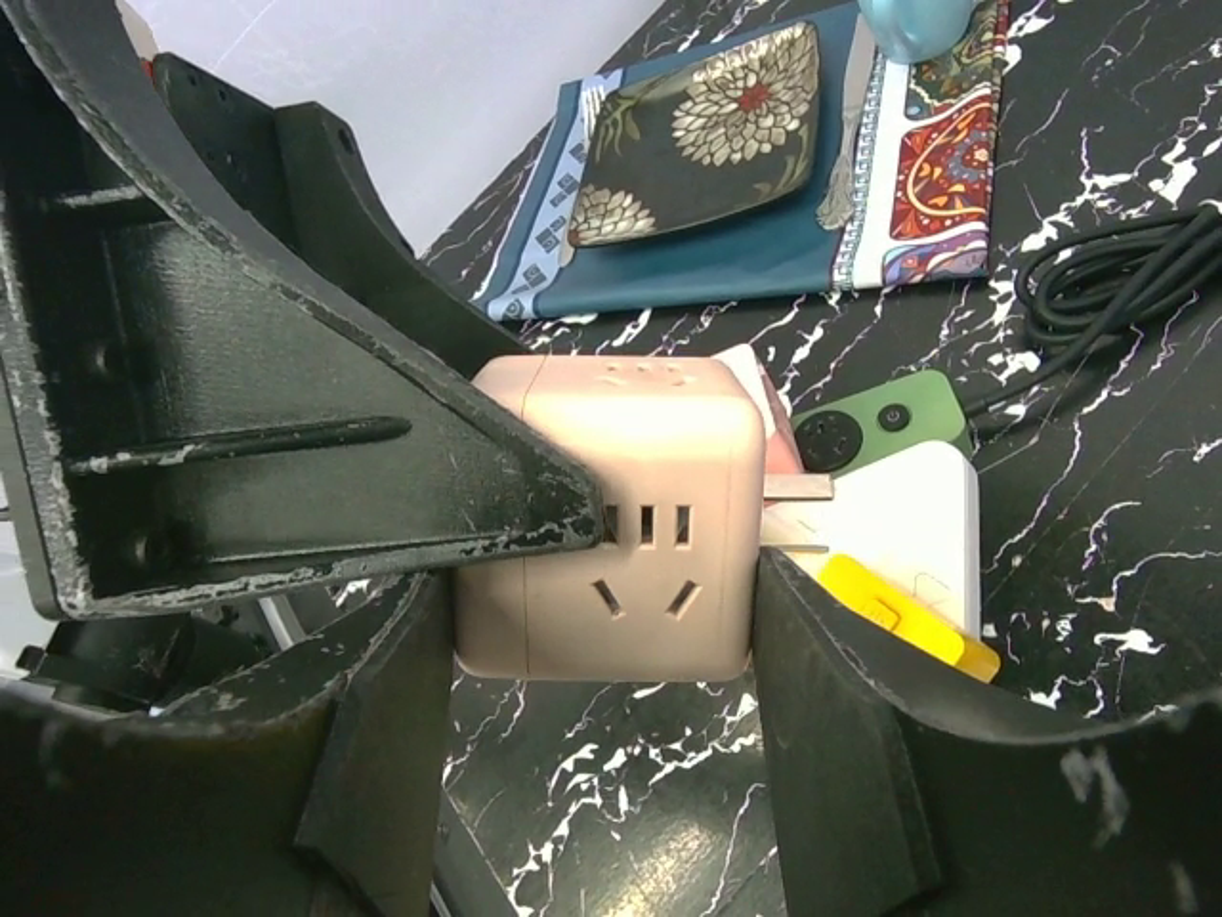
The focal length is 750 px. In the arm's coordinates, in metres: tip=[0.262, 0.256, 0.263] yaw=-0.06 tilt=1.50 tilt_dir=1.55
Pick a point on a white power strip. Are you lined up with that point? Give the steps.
White power strip: pixel (915, 526)
Where the gripper would land, going straight down: (609, 564)
Error right in the picture ~ 0.051 m
Error up in the picture ~ 0.099 m
Picture right, in the arm's axes = (cos(yaw), sin(yaw)) = (cos(-0.06), sin(-0.06)) = (0.998, -0.060)
Picture up, in the arm's axes = (-sin(yaw), cos(yaw)) = (0.060, 0.998)
Move = error right * picture right + error up * picture up = 0.051 * (0.998, -0.060) + 0.099 * (0.060, 0.998) = (0.057, 0.096) m
Target = tip + move = (0.262, 0.256) + (0.057, 0.096) = (0.319, 0.352) m
Length of the move = sqrt(0.057**2 + 0.096**2) = 0.112 m
Lined up (within 0.02 m)? 0.112 >= 0.02, so no
